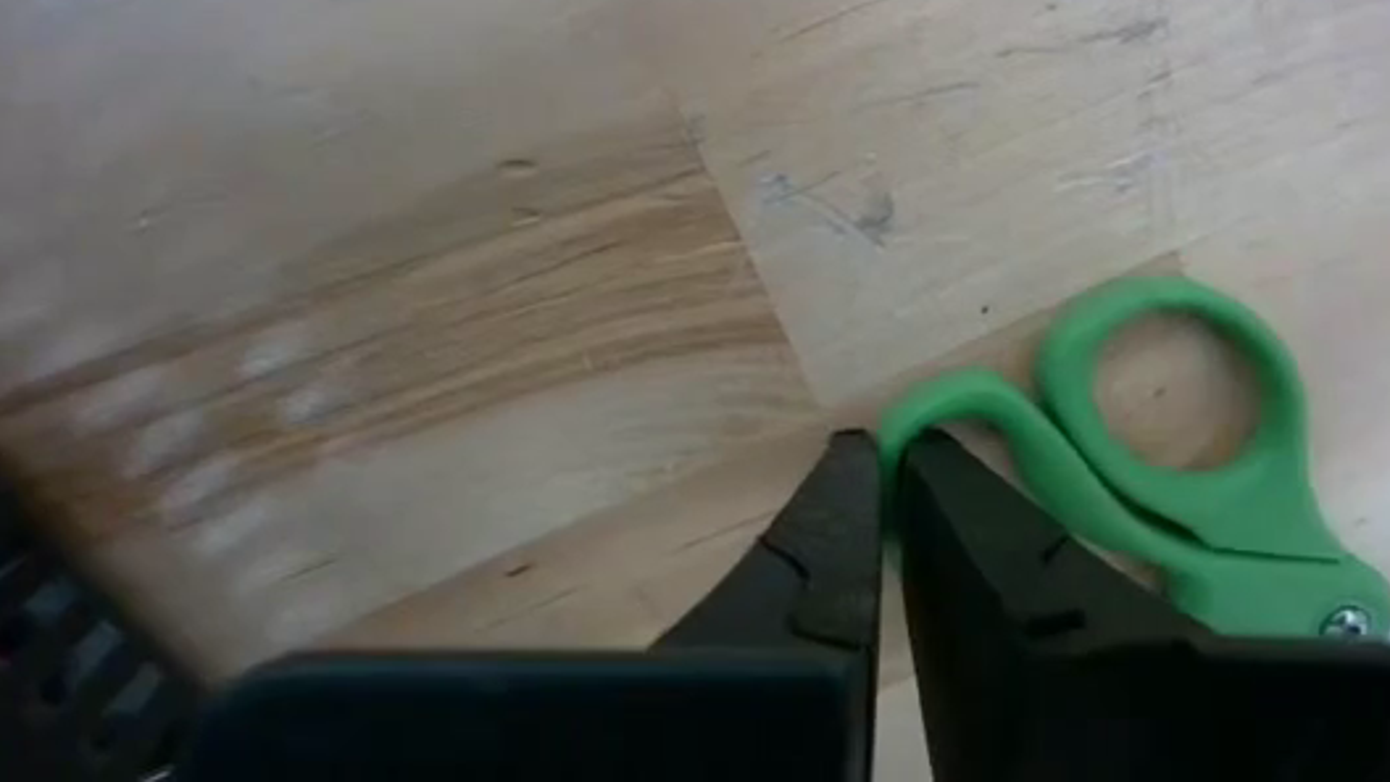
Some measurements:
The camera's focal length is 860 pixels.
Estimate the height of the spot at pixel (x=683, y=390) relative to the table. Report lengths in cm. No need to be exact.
0 centimeters
